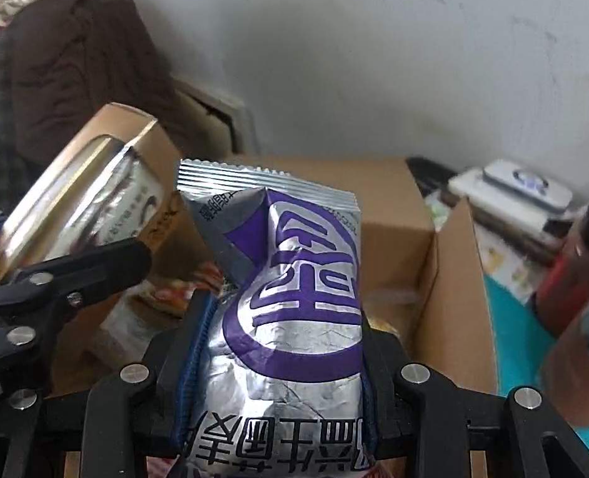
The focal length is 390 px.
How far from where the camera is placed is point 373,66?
0.46m

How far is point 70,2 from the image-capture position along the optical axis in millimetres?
549

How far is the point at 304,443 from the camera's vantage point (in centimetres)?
7.1

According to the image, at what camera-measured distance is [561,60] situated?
0.880 feet

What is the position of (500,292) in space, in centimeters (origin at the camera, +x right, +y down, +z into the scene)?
(18.0, 5.1, 30.1)

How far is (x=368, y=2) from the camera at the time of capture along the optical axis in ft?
1.34

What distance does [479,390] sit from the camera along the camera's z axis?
0.14m

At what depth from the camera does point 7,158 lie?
547mm

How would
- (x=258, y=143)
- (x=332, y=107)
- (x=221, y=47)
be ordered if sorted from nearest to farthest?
(x=332, y=107) → (x=221, y=47) → (x=258, y=143)

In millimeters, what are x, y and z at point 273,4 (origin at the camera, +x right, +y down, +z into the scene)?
(-31, -378, 542)

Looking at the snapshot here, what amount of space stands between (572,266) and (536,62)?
7.86 inches

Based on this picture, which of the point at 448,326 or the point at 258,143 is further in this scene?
the point at 258,143

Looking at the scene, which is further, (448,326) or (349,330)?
(448,326)

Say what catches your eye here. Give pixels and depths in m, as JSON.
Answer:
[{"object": "red-and-white wrapper", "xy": [177, 289], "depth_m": 0.239}]

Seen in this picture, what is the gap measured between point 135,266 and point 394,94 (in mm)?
426

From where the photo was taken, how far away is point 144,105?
2.325 ft

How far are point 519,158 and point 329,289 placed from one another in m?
0.38
